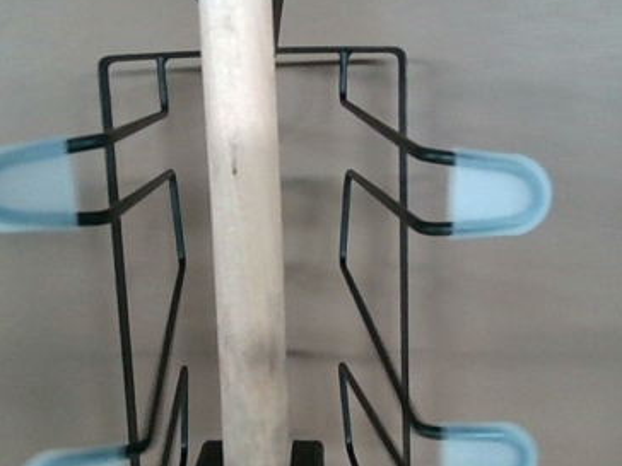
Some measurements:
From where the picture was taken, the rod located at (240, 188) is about 0.131 meters away.
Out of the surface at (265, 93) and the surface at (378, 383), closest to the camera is the surface at (265, 93).
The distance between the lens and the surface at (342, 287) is 0.328 meters.
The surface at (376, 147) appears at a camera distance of 0.316 meters.
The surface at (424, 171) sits 0.318 meters from the camera.
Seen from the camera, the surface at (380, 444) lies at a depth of 0.341 meters.
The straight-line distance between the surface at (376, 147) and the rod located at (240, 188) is 0.193 meters.
